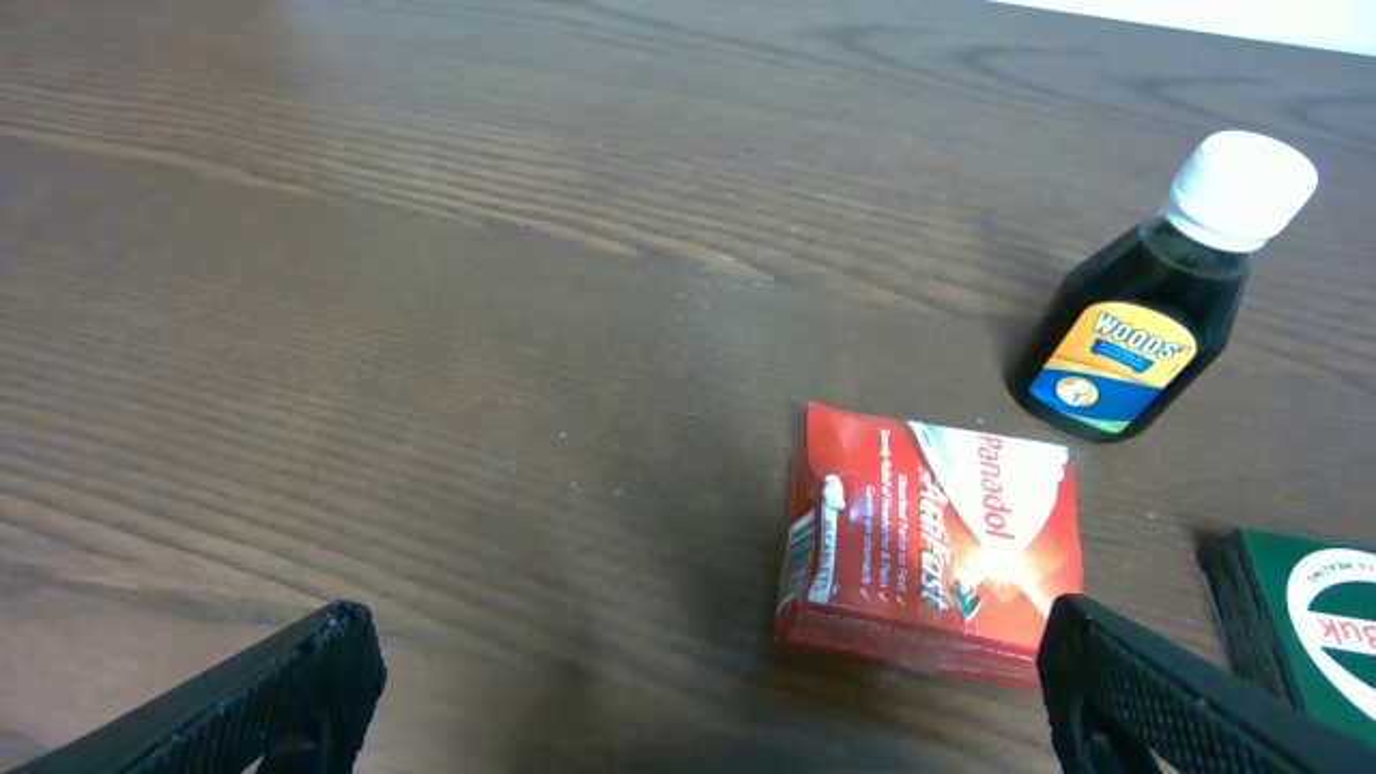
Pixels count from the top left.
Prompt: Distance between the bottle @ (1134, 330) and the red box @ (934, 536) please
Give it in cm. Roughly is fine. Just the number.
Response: 10

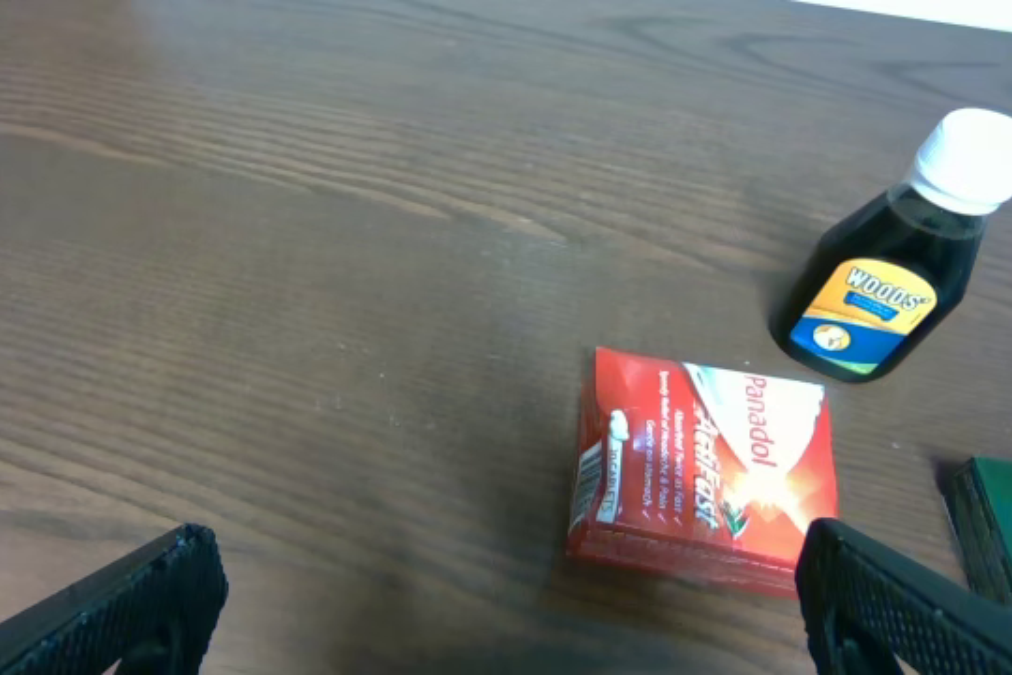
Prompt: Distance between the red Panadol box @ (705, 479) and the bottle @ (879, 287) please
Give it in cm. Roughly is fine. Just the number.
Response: 10

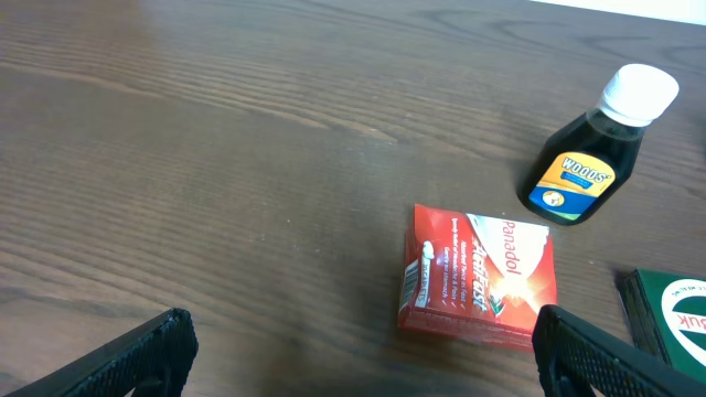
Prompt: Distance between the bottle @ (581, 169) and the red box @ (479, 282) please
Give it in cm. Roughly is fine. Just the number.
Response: 10

